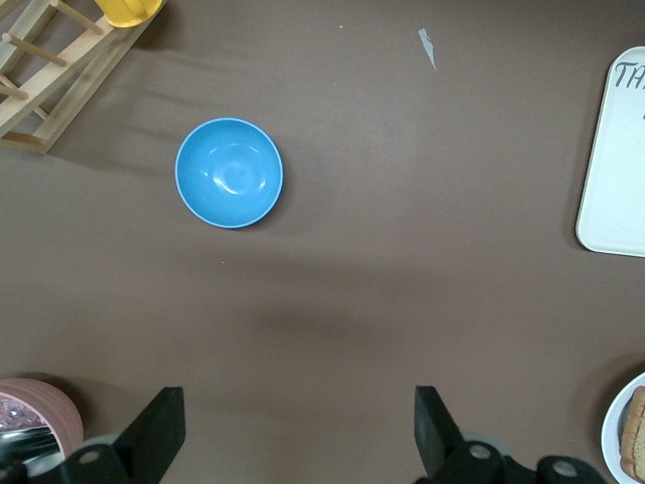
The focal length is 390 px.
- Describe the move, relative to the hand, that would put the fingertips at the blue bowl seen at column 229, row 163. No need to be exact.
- 118 mm to the left, 140 mm up and 367 mm forward.
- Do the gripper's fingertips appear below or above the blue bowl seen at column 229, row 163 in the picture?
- Below.
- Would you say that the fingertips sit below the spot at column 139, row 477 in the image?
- No.
